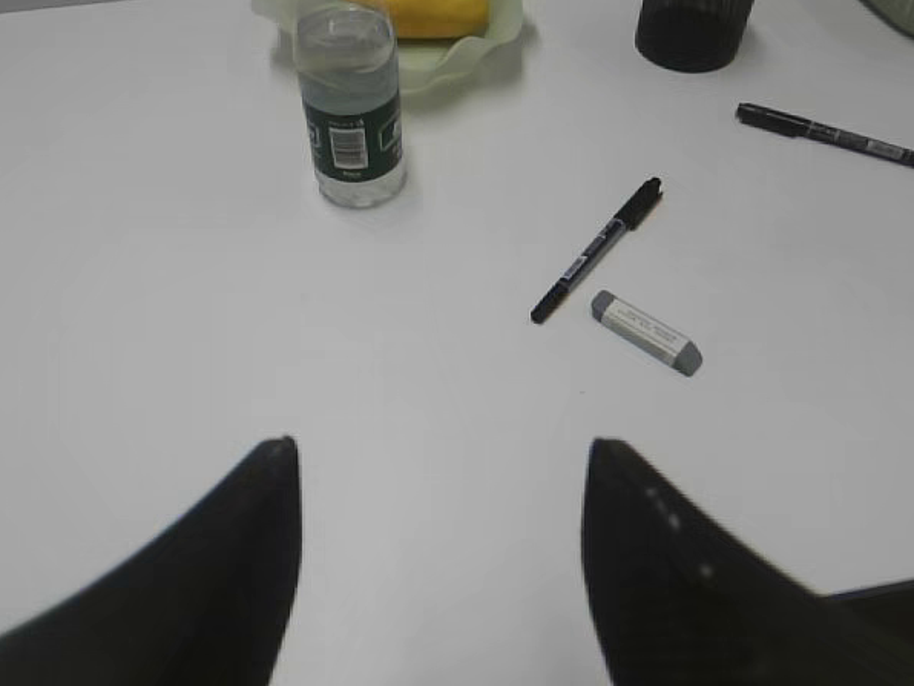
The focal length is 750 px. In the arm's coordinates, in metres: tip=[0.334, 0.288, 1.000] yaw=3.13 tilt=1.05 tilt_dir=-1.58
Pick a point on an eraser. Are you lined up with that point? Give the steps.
Eraser: pixel (646, 332)
Spot straight below the gripper: below the image
Gap right in the image ≈ 0.118 m
Gap up in the image ≈ 0.191 m
Image right, in the arm's axes = (cos(yaw), sin(yaw)) = (cos(3.13), sin(3.13)) = (-1.000, 0.012)
Image up, in the arm's axes = (-sin(yaw), cos(yaw)) = (-0.012, -1.000)
Move = gap right * image right + gap up * image up = 0.118 * (-1.000, 0.012) + 0.191 * (-0.012, -1.000) = (-0.120, -0.190) m
Target = tip + move = (0.334, 0.288) + (-0.120, -0.190) = (0.214, 0.098) m
Length of the move = sqrt((-0.120)^2 + (-0.190)^2) = 0.225 m
Lined up (within 0.02 m)? 0.225 >= 0.02, so no
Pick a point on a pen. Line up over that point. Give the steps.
Pen: pixel (595, 249)
Spot straight below the gripper: below the image
Gap right in the image ≈ 0.100 m
Gap up in the image ≈ 0.256 m
Image right, in the arm's axes = (cos(yaw), sin(yaw)) = (cos(3.13), sin(3.13)) = (-1.000, 0.012)
Image up, in the arm's axes = (-sin(yaw), cos(yaw)) = (-0.012, -1.000)
Move = gap right * image right + gap up * image up = 0.100 * (-1.000, 0.012) + 0.256 * (-0.012, -1.000) = (-0.103, -0.255) m
Target = tip + move = (0.334, 0.288) + (-0.103, -0.255) = (0.231, 0.033) m
Length of the move = sqrt((-0.103)^2 + (-0.255)^2) = 0.275 m
Lined up before moving (within 0.02 m)? 0.275 >= 0.02, so no
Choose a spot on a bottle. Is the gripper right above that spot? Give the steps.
Bottle: pixel (350, 103)
Spot straight below the gripper: below the image
Gap right in the image ≈ -0.046 m
Gap up in the image ≈ 0.300 m
Image right, in the arm's axes = (cos(yaw), sin(yaw)) = (cos(3.13), sin(3.13)) = (-1.000, 0.012)
Image up, in the arm's axes = (-sin(yaw), cos(yaw)) = (-0.012, -1.000)
Move = gap right * image right + gap up * image up = -0.046 * (-1.000, 0.012) + 0.300 * (-0.012, -1.000) = (0.042, -0.301) m
Target = tip + move = (0.334, 0.288) + (0.042, -0.301) = (0.376, -0.013) m
Length of the move = sqrt(0.042^2 + (-0.301)^2) = 0.304 m
Lined up (within 0.02 m)? 0.304 >= 0.02, so no
